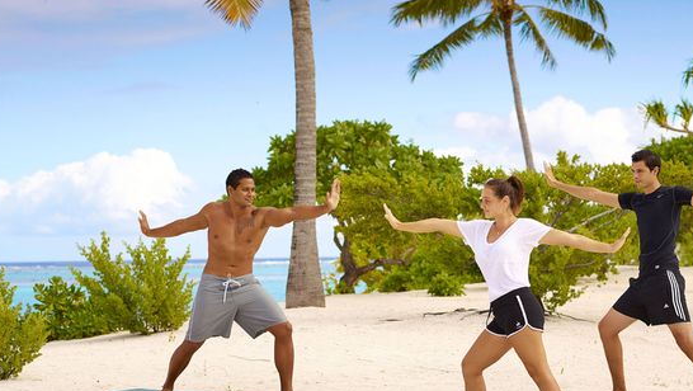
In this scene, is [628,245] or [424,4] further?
[424,4]

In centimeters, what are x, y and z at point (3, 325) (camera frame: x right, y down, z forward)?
(-349, 132, 1168)

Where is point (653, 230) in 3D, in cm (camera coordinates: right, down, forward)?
(231, 26, 846)

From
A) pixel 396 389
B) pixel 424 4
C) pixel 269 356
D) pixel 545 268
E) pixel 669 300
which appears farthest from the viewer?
pixel 424 4

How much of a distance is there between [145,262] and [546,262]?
581 centimetres

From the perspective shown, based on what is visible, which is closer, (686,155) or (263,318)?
(263,318)

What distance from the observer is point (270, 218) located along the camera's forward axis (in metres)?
9.11

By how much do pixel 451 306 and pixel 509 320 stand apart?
12.1 meters

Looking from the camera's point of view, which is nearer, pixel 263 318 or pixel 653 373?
pixel 263 318

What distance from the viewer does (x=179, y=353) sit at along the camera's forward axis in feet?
30.8

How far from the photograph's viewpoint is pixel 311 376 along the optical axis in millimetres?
11585

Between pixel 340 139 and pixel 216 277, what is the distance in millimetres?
19468

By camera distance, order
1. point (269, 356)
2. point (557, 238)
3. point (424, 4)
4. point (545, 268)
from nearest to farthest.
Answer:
point (557, 238) < point (269, 356) < point (545, 268) < point (424, 4)

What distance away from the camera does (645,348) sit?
44.3 feet

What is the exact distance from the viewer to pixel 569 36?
34806 millimetres

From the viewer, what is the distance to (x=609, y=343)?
343 inches

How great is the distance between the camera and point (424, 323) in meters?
16.3

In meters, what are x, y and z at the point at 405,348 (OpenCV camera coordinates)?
(0.71, 1.85, 13.70)

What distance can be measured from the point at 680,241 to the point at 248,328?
1003 inches

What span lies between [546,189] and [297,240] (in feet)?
15.2

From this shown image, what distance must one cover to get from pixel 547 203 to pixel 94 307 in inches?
276

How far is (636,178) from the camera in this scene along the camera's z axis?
8583 millimetres

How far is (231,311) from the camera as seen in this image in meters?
9.20
